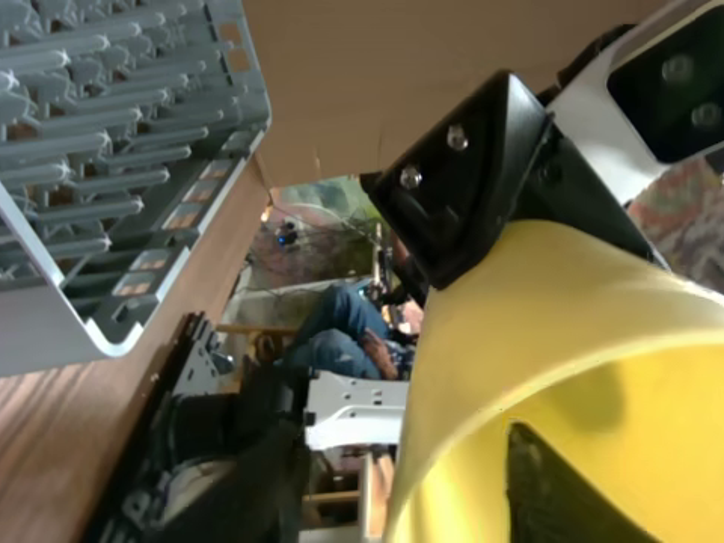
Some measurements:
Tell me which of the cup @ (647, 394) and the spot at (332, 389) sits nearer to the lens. cup @ (647, 394)
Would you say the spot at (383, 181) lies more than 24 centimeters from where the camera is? No.
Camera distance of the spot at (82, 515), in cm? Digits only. 41
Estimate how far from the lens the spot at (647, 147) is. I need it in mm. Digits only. 167
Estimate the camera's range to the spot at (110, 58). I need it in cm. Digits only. 48
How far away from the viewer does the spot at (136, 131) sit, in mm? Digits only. 518
